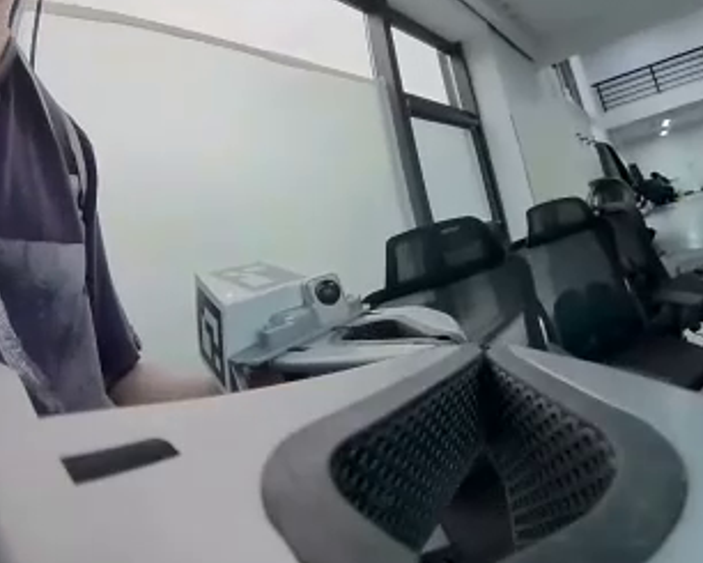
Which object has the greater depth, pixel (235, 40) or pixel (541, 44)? Pixel (541, 44).
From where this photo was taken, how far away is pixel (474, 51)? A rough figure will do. About 2.2 m.
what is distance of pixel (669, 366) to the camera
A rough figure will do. About 0.9 m.
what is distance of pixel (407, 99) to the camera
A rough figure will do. About 1.9 m.
